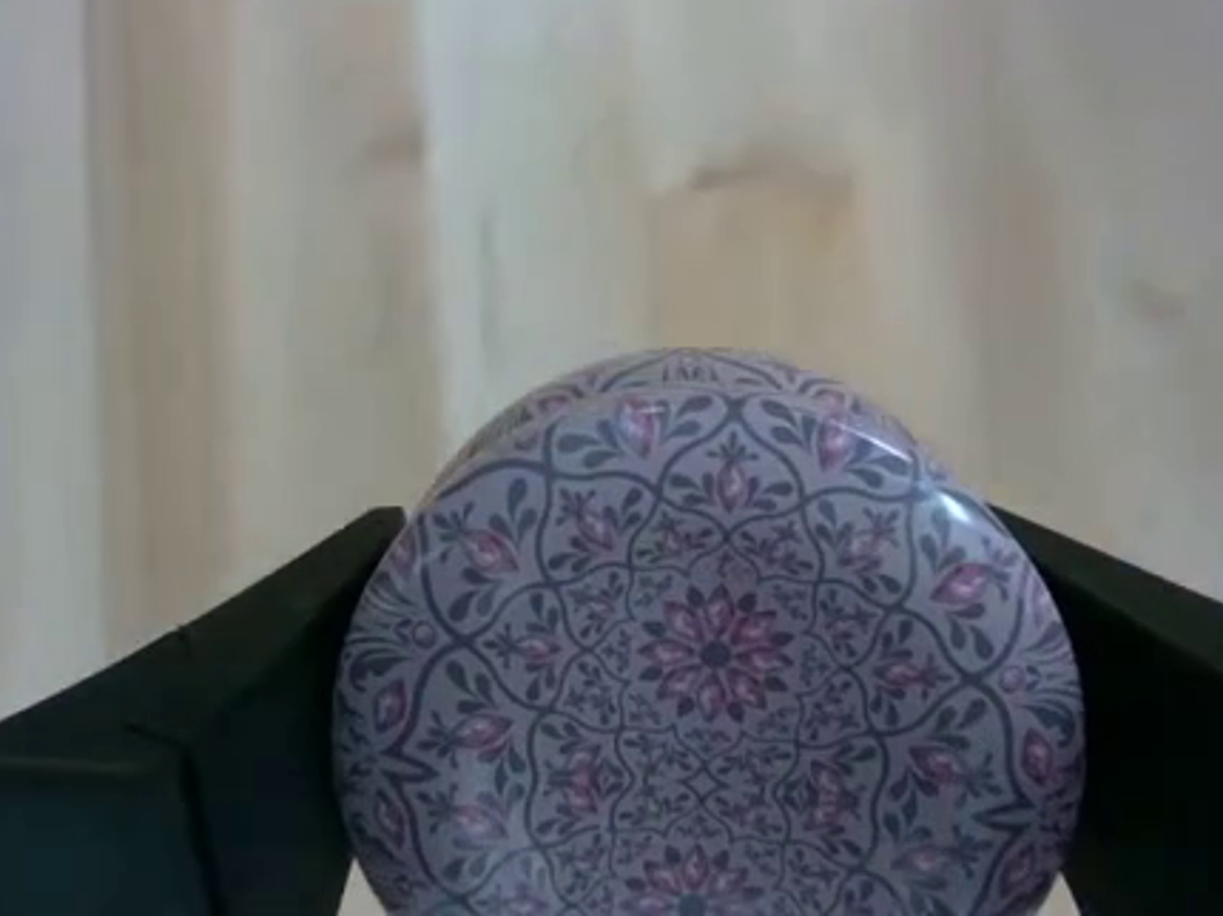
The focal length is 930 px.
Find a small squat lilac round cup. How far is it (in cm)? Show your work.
Pixel: (709, 638)
Opposite edges: (348, 632), (1065, 632)
Apparent span = 1065 - 348 = 717 px
True span ~ 5.9 cm
Distance = focal length * true span / apparent span = 930 * 5.9 / 717 = 7.7 cm
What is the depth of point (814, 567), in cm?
7.4
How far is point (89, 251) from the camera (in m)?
0.20
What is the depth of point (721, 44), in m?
0.20
